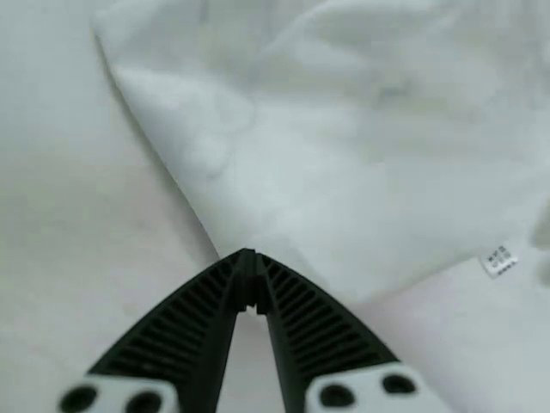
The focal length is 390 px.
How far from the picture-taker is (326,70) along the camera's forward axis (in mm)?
164

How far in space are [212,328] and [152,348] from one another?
15 mm

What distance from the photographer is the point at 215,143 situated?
6.67 inches

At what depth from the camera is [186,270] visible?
187 millimetres

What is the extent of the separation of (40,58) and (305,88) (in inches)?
4.41

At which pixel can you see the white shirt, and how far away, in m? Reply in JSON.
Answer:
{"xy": [361, 146], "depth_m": 0.175}

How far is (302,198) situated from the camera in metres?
0.178

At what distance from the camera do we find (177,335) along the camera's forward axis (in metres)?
0.092

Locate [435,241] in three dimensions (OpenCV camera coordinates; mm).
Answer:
(76, 16, 184)

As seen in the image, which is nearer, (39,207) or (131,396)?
(131,396)

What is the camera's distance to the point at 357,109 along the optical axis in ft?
0.558

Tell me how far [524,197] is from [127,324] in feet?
0.654

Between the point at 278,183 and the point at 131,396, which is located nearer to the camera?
the point at 131,396

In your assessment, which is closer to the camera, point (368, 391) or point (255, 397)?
point (368, 391)

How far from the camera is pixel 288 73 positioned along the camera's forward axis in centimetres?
16.3

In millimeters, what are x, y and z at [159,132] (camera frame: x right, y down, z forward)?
(-50, -32, 169)

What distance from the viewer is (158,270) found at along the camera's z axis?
0.187 meters
